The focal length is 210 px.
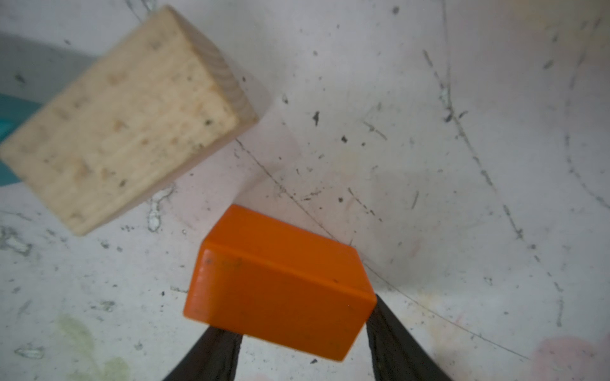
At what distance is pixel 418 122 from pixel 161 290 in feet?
0.45

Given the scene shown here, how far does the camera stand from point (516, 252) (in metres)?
0.10

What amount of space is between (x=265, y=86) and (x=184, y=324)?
114 mm

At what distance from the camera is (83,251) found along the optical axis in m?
0.10

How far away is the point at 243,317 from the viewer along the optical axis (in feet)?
0.23

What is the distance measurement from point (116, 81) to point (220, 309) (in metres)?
0.07

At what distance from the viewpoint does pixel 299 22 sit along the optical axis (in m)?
0.07

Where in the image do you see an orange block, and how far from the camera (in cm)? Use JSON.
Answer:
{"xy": [281, 280], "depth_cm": 6.8}

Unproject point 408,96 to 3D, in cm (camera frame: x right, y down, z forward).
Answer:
(4.1, -3.2, 8.2)

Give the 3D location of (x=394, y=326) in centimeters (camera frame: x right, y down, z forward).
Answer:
(3.2, 4.5, 7.4)

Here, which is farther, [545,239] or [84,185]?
[545,239]

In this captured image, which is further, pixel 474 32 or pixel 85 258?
pixel 85 258

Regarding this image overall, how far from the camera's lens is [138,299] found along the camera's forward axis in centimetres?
10.5

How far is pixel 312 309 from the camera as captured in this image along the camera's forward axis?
71mm

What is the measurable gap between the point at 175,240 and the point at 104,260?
0.04 metres

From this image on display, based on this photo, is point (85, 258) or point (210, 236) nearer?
point (210, 236)

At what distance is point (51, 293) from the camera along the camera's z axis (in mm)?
103

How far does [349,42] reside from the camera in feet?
0.25
